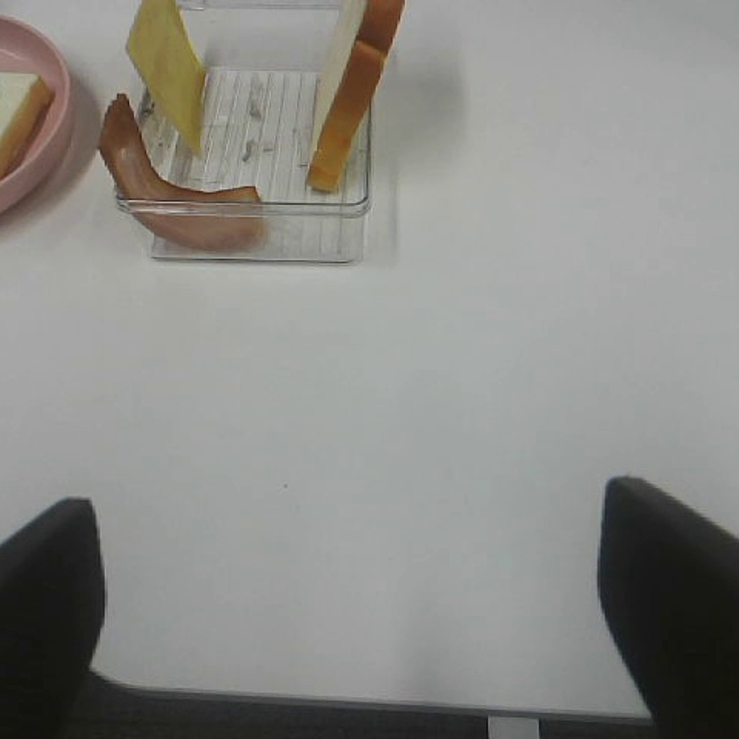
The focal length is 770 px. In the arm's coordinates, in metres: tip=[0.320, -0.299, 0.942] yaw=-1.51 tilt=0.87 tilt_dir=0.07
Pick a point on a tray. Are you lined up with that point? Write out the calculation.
Tray: pixel (256, 250)
Where the gripper would land if lowered vertically: (334, 680)
Gap right in the picture ≈ -0.042 m
Gap up in the picture ≈ 0.220 m
Picture right, in the arm's axes = (cos(yaw), sin(yaw)) = (cos(-1.51), sin(-1.51)) = (0.061, -0.998)
Picture up, in the arm's axes = (-sin(yaw), cos(yaw)) = (0.998, 0.061)
Move = gap right * picture right + gap up * picture up = -0.042 * (0.061, -0.998) + 0.220 * (0.998, 0.061) = (0.217, 0.055) m
Goal = tip + move = (0.320, -0.299) + (0.217, 0.055) = (0.537, -0.244) m
Length of the move = sqrt(0.217^2 + 0.055^2) = 0.224 m
Lined up (within 0.02 m)? 0.224 >= 0.02, so no
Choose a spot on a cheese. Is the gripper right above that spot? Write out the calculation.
Cheese: pixel (167, 63)
Where the gripper would land if lowered vertically: (334, 680)
Gap right in the picture ≈ -0.098 m
Gap up in the picture ≈ 0.338 m
Picture right, in the arm's axes = (cos(yaw), sin(yaw)) = (cos(-1.51), sin(-1.51)) = (0.061, -0.998)
Picture up, in the arm's axes = (-sin(yaw), cos(yaw)) = (0.998, 0.061)
Move = gap right * picture right + gap up * picture up = -0.098 * (0.061, -0.998) + 0.338 * (0.998, 0.061) = (0.331, 0.118) m
Goal = tip + move = (0.320, -0.299) + (0.331, 0.118) = (0.651, -0.181) m
Length of the move = sqrt(0.331^2 + 0.118^2) = 0.351 m
Lined up (within 0.02 m)? 0.351 >= 0.02, so no
